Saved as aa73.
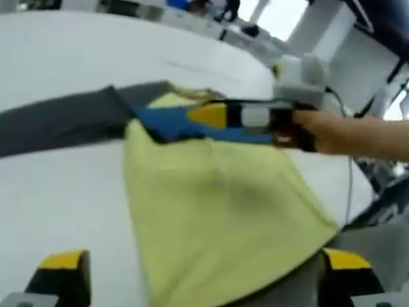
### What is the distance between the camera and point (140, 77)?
17.4 inches

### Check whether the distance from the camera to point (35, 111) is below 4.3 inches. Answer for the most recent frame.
No

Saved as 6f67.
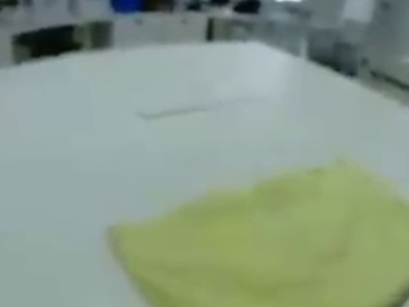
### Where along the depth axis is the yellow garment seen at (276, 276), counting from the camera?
10.6 inches

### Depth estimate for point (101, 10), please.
87.5 inches

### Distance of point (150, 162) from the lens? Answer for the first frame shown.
10.9 inches

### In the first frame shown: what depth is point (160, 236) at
8.1 inches

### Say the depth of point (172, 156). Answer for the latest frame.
17.6 inches

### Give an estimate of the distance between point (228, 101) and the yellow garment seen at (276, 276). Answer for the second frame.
17.5 inches

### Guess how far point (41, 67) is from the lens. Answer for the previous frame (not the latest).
12.8 inches

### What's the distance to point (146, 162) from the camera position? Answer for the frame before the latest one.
10.6 inches

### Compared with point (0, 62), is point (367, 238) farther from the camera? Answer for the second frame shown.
No

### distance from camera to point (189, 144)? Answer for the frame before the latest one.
13.2 inches

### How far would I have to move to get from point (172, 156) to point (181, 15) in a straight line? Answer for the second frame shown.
88.6 inches

